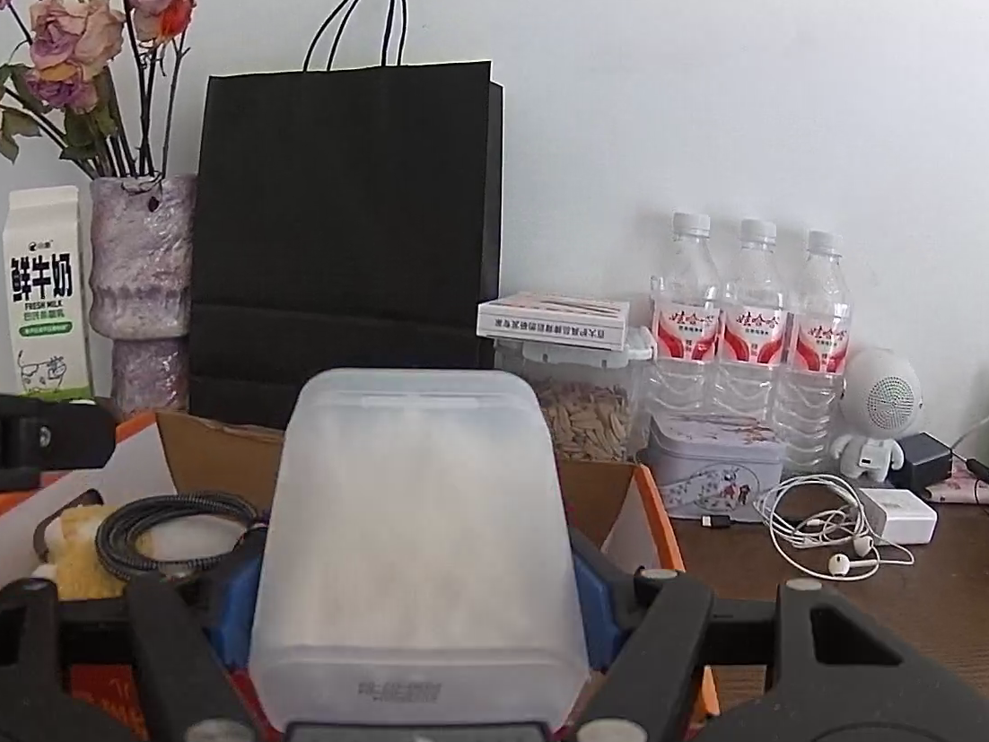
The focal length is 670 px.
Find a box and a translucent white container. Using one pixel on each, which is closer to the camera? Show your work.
Box: at (709, 463), depth ≈ 45.7 cm
Translucent white container: at (419, 589), depth ≈ 10.7 cm
Depths: 10.7 < 45.7
Answer: translucent white container
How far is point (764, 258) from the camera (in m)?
0.512
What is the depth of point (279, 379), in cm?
54.7
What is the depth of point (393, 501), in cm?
12.1
